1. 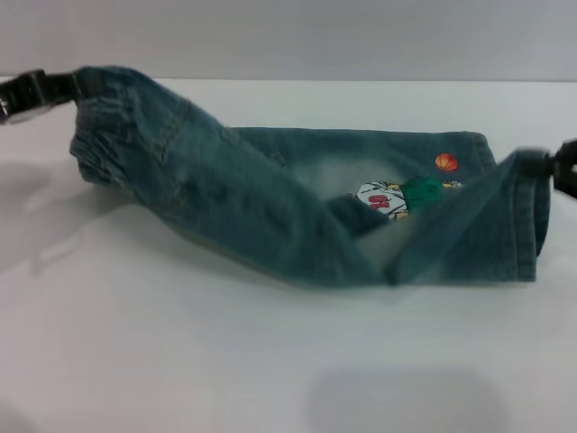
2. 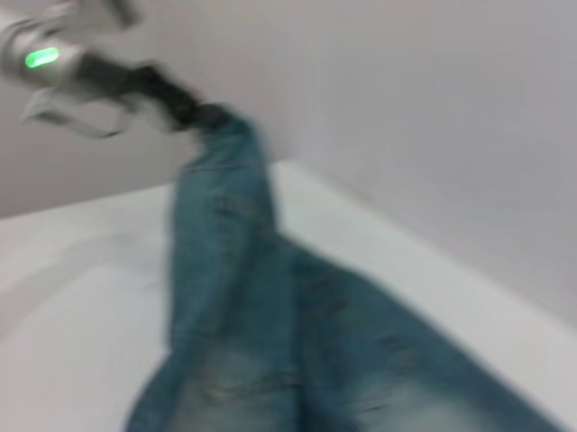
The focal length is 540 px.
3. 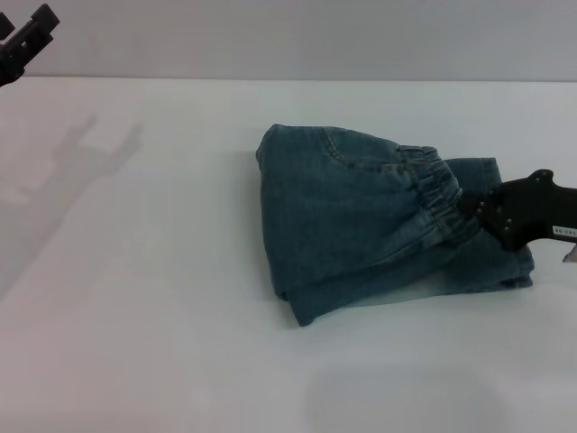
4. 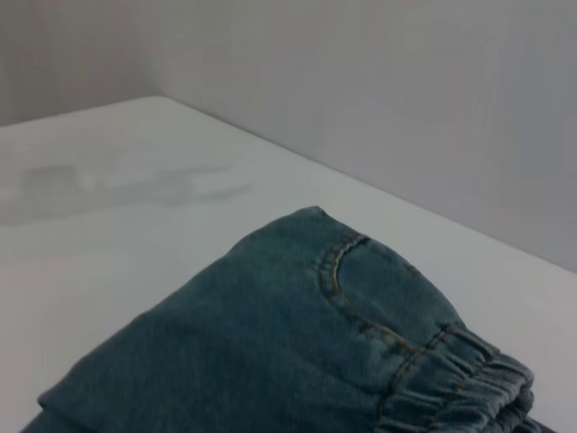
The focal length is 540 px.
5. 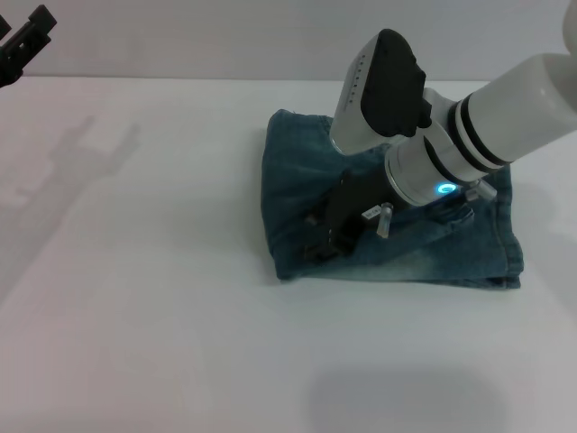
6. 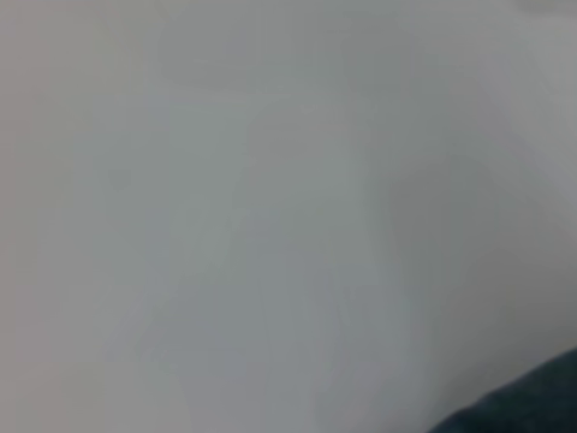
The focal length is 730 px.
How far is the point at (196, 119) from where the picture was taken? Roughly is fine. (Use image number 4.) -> The camera is 74 centimeters from the point at (196, 119).
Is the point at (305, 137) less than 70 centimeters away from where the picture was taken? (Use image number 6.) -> yes
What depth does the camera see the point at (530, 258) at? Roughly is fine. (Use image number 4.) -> It's roughly 44 centimeters from the lens.
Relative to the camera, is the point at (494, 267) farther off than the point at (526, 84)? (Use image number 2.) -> yes
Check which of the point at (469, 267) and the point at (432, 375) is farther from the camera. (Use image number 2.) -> The point at (469, 267) is farther.
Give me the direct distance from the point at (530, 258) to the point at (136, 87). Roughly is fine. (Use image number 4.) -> They're about 68 centimeters apart.
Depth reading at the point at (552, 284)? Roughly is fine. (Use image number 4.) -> It's roughly 41 centimeters from the lens.
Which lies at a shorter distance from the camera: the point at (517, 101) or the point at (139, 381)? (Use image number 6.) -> The nearer one is the point at (139, 381).
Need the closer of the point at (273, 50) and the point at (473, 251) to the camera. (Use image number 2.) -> The point at (473, 251) is the nearer one.
